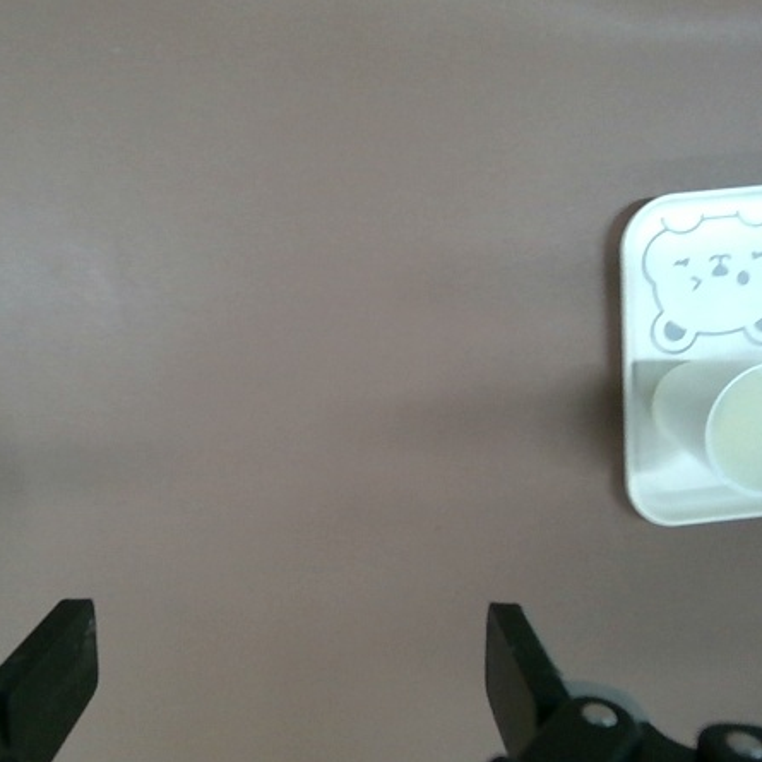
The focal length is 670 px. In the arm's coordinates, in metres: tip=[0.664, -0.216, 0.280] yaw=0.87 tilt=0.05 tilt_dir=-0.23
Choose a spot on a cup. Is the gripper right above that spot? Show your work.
Cup: at (759, 423)
Where the gripper would land: (308, 425)
Offset right in the image ≈ 0.257 m
Offset up in the image ≈ 0.009 m
Image right, in the arm's axes = (cos(yaw), sin(yaw)) = (cos(0.87), sin(0.87)) = (0.645, 0.764)
Image up, in the arm's axes = (-sin(yaw), cos(yaw)) = (-0.764, 0.645)
Move = offset right × image right + offset up × image up = 0.257 × (0.645, 0.764) + 0.009 × (-0.764, 0.645) = (0.159, 0.202) m
Target = tip + move = (0.664, -0.216) + (0.159, 0.202) = (0.823, -0.014) m
Distance to move = √(0.159² + 0.202²) = 0.257 m
Lined up (within 0.02 m)? 0.257 ≥ 0.02, so no
